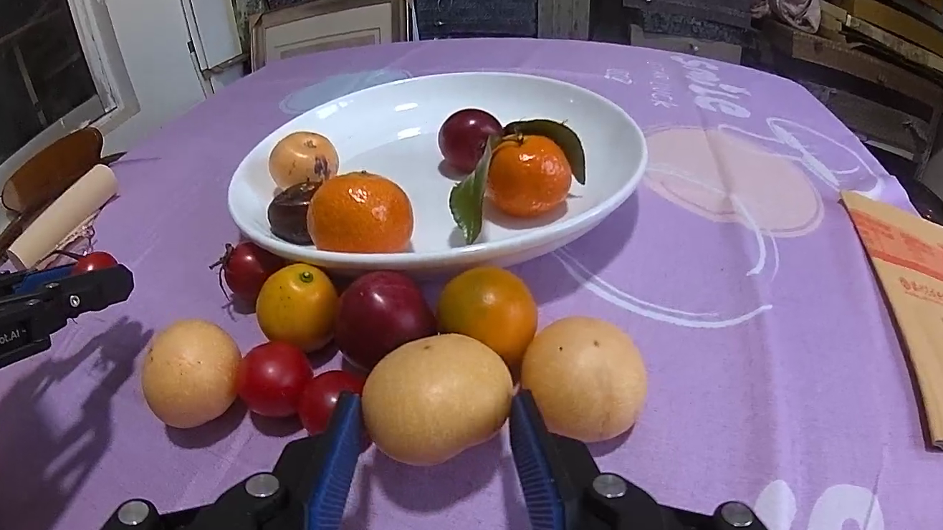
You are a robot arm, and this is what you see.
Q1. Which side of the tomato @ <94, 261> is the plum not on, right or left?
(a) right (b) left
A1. (b) left

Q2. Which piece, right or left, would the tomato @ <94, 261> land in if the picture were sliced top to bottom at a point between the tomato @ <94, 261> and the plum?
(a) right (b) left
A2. (b) left

